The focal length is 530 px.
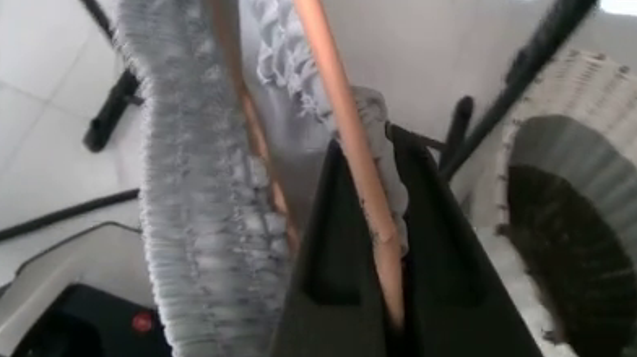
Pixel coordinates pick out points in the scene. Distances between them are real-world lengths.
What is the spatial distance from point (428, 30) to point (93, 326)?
36.55 inches

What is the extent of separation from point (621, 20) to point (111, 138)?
121.5cm

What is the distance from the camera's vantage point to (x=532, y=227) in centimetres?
101.2

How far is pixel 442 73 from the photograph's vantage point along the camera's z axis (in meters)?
1.19

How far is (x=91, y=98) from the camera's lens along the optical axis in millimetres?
1170

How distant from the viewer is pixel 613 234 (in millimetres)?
913

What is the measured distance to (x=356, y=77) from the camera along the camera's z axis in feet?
3.89

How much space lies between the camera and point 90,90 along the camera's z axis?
117.5cm

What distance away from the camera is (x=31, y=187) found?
1.11 meters

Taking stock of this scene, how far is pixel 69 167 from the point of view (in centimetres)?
112.3

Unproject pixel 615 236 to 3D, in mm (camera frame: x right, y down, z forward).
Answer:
(523, 101, 911)

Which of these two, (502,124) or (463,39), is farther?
(463,39)

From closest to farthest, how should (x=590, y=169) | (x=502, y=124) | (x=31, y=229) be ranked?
1. (x=502, y=124)
2. (x=590, y=169)
3. (x=31, y=229)

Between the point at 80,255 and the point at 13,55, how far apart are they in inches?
25.75

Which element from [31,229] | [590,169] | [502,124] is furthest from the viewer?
[31,229]

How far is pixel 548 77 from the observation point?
28.91 inches

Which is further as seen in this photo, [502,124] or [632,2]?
[632,2]

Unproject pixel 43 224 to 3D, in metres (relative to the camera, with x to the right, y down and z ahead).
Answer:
(-0.564, 0.094, 1.085)

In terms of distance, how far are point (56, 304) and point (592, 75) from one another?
2.788 feet

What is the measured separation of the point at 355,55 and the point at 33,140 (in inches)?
28.88

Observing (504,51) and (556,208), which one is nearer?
(556,208)

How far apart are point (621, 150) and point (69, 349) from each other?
0.88m

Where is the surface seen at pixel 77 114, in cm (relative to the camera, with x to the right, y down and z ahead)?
(-53.2, -14.3, 115.8)
